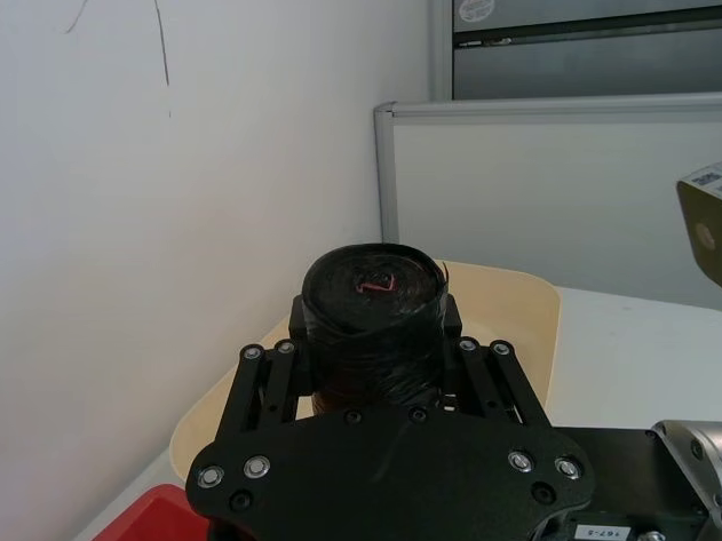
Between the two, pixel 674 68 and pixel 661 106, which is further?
pixel 674 68

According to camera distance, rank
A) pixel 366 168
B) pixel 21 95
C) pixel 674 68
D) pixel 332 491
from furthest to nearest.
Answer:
pixel 674 68 → pixel 366 168 → pixel 21 95 → pixel 332 491

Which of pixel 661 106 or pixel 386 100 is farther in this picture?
pixel 386 100

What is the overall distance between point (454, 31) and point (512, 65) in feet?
0.508

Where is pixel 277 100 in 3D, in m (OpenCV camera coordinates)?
(-0.092, -0.189, 0.498)

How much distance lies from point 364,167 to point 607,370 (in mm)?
467

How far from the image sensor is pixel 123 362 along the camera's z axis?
0.381 m

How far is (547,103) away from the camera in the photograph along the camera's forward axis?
662 mm

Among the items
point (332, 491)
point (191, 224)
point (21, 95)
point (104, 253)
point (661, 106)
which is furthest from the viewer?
point (661, 106)

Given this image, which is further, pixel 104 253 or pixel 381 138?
pixel 381 138

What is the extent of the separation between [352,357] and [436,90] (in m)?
1.057

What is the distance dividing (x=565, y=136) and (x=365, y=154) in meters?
0.310

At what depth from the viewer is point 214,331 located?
47.5cm

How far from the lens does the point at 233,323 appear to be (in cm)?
50.0

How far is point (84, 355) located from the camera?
0.347m

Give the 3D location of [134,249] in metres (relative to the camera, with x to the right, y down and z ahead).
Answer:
(-0.186, -0.017, 0.368)

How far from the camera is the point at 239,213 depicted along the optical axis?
1.564 ft

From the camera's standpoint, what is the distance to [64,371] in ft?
1.096

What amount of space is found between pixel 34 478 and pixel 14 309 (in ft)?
0.429

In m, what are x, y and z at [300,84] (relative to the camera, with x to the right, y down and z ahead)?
(-0.072, -0.222, 0.535)

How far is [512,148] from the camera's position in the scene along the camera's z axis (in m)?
0.711

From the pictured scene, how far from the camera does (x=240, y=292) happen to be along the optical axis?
50.2 cm

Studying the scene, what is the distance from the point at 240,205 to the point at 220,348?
156 millimetres
